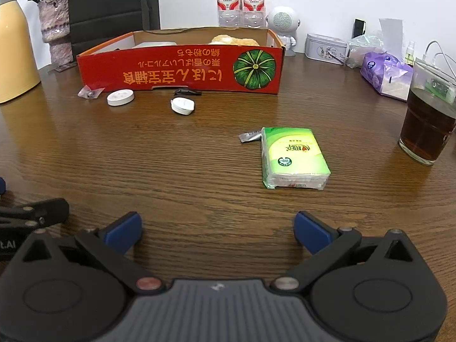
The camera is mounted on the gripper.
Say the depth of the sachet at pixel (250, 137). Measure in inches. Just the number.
9.2
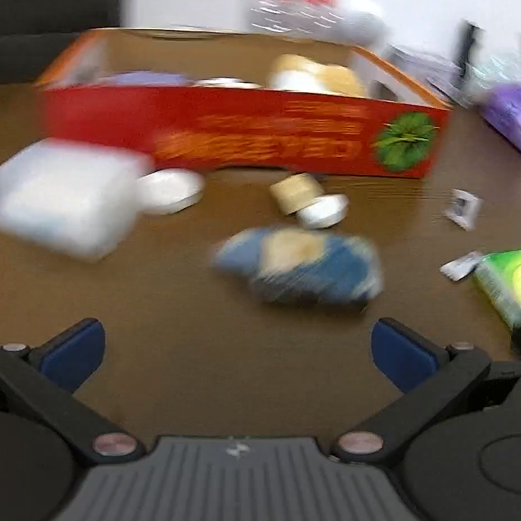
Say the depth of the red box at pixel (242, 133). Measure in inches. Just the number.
12.1
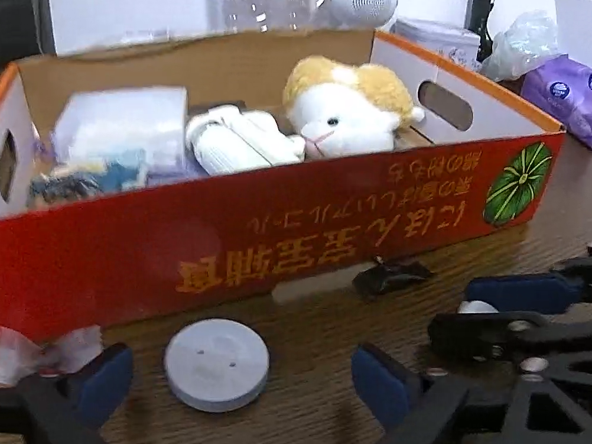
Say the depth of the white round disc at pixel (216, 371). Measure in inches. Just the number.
6.4
